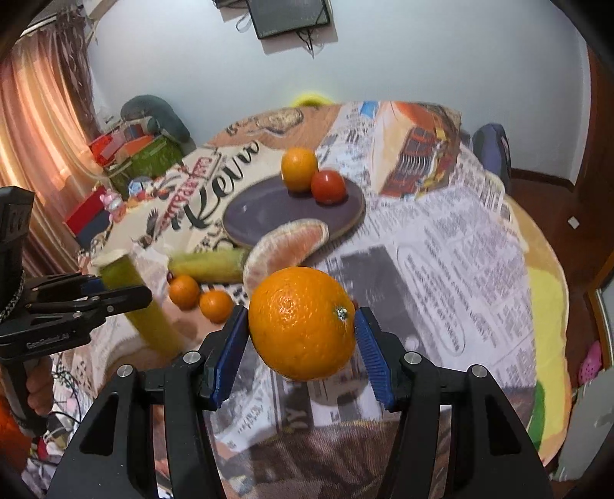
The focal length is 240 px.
> How much jaw opening does the red tomato at <327, 184> require, in cm? Reply in plain English.
Somewhere near 4.6 centimetres.
> depth from camera for the red tomato at <327, 184>
[cm] Reply in plain English.
It's about 30.3 centimetres away.
> between the peeled citrus segment at <286, 247> and the purple plate which is further from camera
Reply in plain English.
The farther one is the purple plate.
